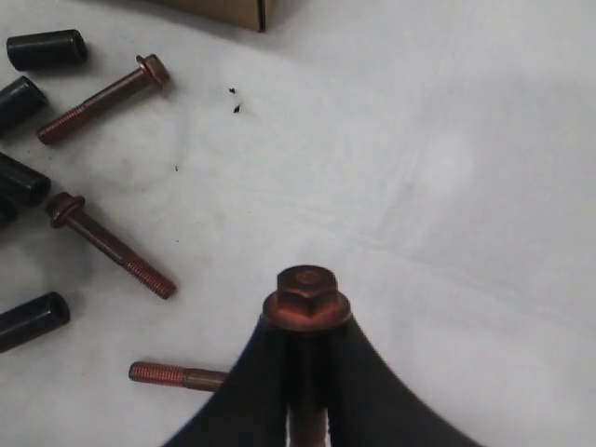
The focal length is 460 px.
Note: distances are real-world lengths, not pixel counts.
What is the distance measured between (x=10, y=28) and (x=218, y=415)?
10.21 inches

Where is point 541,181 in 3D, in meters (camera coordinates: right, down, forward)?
(0.132, -0.012, 0.252)

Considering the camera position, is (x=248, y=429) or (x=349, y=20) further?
(x=349, y=20)

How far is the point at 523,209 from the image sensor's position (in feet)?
0.822

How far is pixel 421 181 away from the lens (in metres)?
0.250

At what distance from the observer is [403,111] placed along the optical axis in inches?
9.98

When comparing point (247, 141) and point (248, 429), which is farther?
point (247, 141)

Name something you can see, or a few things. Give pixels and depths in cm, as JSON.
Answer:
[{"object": "bolt", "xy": [306, 296], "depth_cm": 9.5}]

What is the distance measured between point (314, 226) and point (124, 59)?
0.450ft

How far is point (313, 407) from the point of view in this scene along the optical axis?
0.101 m

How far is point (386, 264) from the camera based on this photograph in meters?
0.245

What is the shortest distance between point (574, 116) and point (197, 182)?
0.692ft

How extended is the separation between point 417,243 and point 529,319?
71mm

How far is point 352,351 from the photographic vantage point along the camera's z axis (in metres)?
0.092

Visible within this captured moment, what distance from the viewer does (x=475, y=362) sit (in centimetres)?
24.1

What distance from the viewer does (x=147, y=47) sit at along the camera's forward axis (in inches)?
9.85

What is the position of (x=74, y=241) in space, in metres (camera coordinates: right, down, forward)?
(-0.118, 0.020, 0.239)
